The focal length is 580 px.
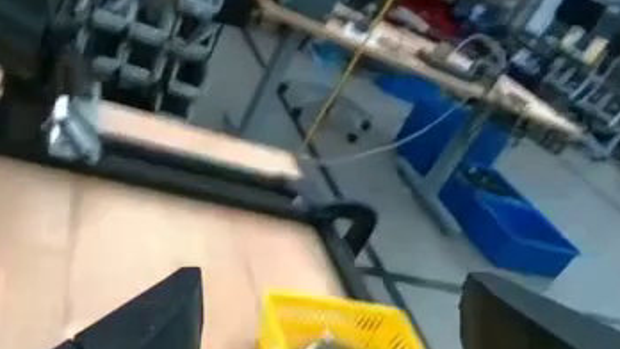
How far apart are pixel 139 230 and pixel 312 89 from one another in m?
3.251

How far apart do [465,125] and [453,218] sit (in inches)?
20.05

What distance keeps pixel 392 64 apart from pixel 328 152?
94.7 centimetres

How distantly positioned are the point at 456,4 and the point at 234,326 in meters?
5.063

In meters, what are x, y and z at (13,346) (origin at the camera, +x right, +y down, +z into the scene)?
(-0.212, 0.123, 0.392)

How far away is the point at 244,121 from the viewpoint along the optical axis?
2829mm

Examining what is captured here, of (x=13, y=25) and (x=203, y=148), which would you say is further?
(x=203, y=148)

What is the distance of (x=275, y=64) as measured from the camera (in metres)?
2.659

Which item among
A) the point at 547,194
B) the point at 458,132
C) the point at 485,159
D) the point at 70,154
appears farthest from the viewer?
the point at 547,194

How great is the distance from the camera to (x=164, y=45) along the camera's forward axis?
214.1cm

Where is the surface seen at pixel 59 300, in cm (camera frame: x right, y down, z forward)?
(-20.1, 10.1, 44.5)

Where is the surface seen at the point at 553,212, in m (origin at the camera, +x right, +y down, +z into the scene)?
(1.645, 0.264, 4.012)

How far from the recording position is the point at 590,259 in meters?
3.580

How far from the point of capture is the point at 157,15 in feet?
6.972

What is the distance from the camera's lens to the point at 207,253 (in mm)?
586

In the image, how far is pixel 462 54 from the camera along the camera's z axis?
296.5 centimetres

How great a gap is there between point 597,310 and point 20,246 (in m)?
3.139

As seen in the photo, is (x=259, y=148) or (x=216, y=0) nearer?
(x=259, y=148)

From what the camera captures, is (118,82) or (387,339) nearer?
(387,339)

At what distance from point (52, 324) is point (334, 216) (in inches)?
15.38

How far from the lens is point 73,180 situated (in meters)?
0.584

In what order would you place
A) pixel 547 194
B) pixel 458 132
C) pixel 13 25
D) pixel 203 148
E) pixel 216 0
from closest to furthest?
pixel 13 25
pixel 203 148
pixel 216 0
pixel 458 132
pixel 547 194

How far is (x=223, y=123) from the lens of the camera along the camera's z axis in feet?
9.203
